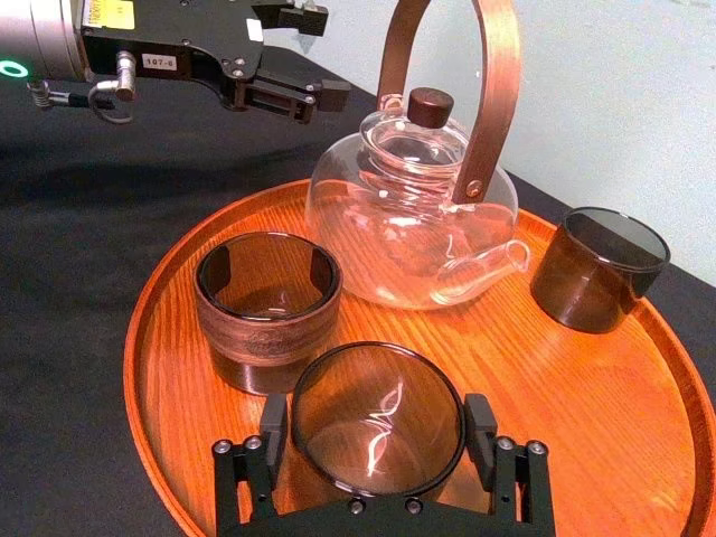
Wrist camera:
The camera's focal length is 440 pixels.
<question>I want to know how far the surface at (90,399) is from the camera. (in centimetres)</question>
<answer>22.0</answer>
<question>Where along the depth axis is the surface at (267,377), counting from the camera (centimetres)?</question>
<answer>21.4</answer>
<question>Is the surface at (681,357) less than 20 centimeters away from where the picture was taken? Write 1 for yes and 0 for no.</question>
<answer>0</answer>
